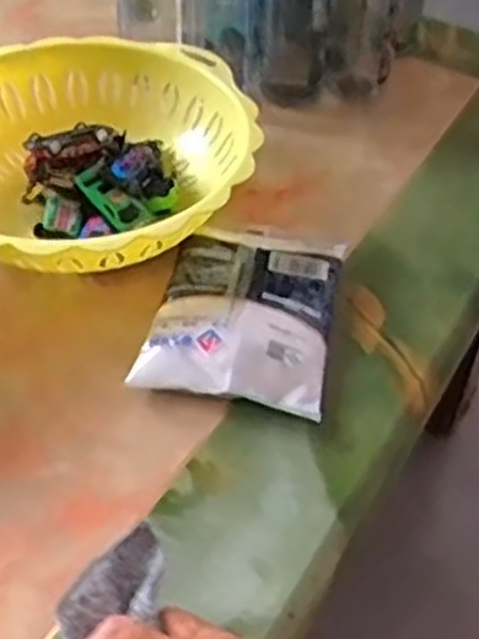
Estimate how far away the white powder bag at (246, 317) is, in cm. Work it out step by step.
Endpoints: (124, 380), (322, 417)
True size ≈ 12.8 cm
Size in the image = √((322 - 124)² + (417 - 380)²) = 201 px
Focal length ≈ 890 px
Distance = focal length · true size / size in the image = 890 · 12.8 / 201 = 56.7 cm
